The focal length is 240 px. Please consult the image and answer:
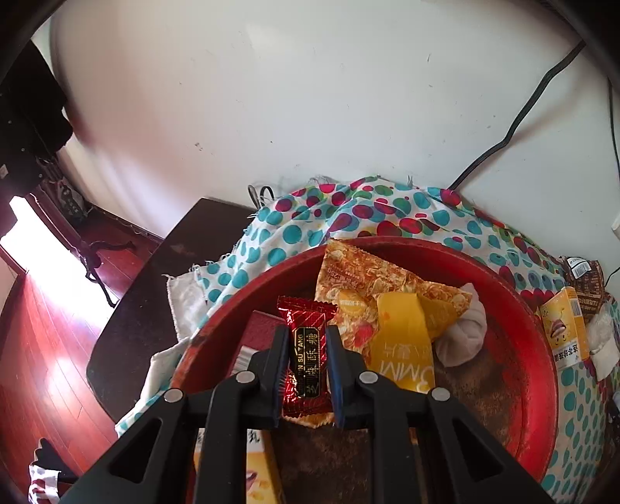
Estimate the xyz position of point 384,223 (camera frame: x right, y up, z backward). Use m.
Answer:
(0.084, 0.048, -0.243)

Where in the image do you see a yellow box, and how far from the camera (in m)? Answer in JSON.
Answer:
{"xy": [256, 465], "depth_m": 0.106}

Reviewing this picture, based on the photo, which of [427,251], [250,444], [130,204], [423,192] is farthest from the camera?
[130,204]

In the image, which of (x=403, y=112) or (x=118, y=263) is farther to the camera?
(x=118, y=263)

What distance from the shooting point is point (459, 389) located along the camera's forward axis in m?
0.150

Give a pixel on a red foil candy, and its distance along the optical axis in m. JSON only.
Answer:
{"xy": [306, 311], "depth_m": 0.120}

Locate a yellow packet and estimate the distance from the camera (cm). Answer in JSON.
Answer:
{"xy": [403, 349], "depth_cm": 11.6}

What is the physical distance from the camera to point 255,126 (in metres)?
0.313

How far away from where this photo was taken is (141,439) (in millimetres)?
43

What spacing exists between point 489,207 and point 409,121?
0.159 metres

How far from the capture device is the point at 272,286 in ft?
0.559

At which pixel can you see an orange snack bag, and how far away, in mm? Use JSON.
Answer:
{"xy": [372, 279], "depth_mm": 162}

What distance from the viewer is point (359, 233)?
0.234m

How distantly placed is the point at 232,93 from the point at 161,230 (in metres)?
0.763

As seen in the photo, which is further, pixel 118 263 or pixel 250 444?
pixel 118 263

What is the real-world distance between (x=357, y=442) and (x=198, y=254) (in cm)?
40.1

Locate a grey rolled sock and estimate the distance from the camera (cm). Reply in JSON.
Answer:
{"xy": [465, 338], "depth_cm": 14.3}

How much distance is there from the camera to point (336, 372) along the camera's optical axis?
0.080 meters

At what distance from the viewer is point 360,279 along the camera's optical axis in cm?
16.4

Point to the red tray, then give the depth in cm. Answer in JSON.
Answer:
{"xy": [427, 247], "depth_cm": 18.2}

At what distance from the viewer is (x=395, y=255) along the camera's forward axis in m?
0.190

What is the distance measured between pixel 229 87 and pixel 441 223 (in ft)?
1.133

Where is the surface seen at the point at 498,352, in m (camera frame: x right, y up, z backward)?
(0.184, -0.081, -0.161)
